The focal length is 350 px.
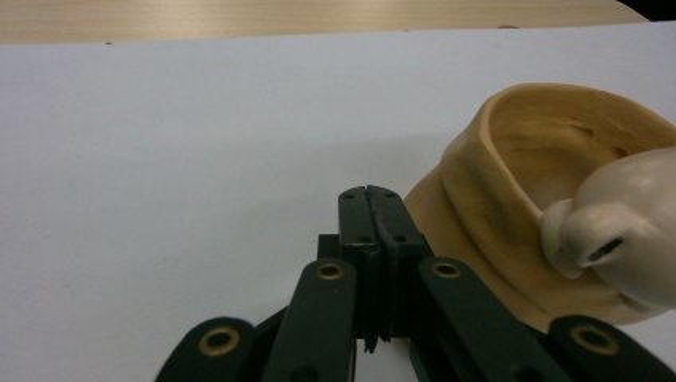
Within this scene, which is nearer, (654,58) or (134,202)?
(134,202)

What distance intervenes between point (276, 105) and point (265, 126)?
1.8 centimetres

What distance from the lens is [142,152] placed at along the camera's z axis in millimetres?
157

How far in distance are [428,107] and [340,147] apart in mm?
72

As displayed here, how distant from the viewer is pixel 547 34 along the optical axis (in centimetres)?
32.1

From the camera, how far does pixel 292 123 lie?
18.7 centimetres

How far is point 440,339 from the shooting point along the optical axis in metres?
0.061

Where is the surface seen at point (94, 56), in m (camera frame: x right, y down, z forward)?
(-0.133, -0.074, 0.188)

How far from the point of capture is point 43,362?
105 millimetres

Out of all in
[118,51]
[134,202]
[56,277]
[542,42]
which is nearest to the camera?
[56,277]

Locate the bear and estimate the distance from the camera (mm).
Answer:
[622,231], 68 mm

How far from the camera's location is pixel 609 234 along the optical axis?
2.67 inches

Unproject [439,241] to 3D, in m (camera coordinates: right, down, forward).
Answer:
(0.028, 0.014, 0.096)

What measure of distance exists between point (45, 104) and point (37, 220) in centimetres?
6.6

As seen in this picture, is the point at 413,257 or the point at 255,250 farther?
the point at 255,250

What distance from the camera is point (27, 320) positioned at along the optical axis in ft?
0.362

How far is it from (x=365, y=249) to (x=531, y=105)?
0.067 metres

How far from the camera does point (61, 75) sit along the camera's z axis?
6.88 inches
